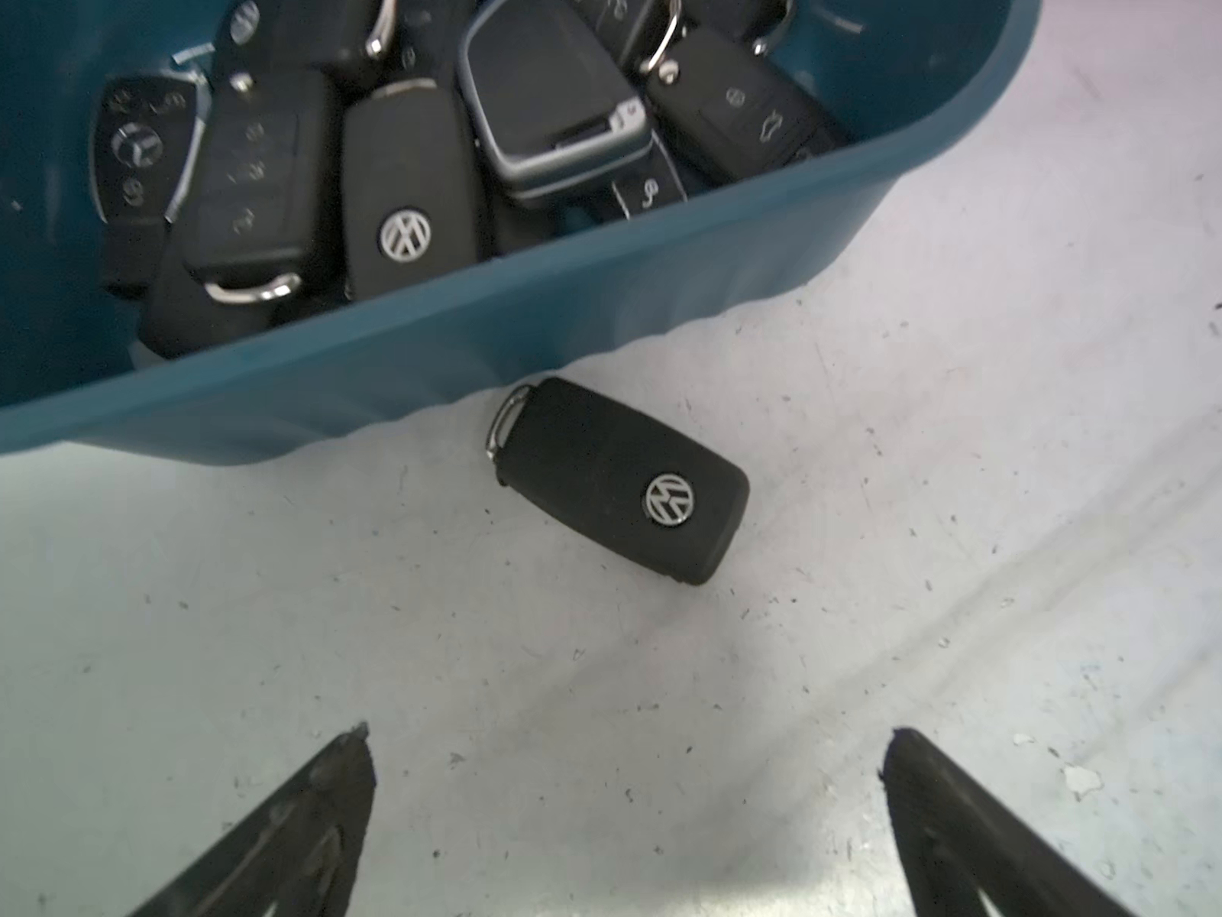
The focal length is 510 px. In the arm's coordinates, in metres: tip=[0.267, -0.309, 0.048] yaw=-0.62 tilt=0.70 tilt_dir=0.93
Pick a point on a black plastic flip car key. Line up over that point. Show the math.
Black plastic flip car key: at (741, 119)
Going straight down, the gripper lands at: (600, 708)
Gap right in the picture ≈ 0.039 m
Gap up in the picture ≈ 0.142 m
Picture right, in the arm's axes = (cos(yaw), sin(yaw)) = (cos(-0.62), sin(-0.62)) = (0.814, -0.581)
Picture up, in the arm's axes = (-sin(yaw), cos(yaw)) = (0.581, 0.814)
Move = gap right × picture right + gap up × picture up = 0.039 × (0.814, -0.581) + 0.142 × (0.581, 0.814) = (0.114, 0.093) m
New position = tip + move = (0.267, -0.309) + (0.114, 0.093) = (0.381, -0.216) m
Length of the move = √(0.114² + 0.093²) = 0.147 m
Lined up before moving (within 0.02 m)? 0.147 ≥ 0.02, so no
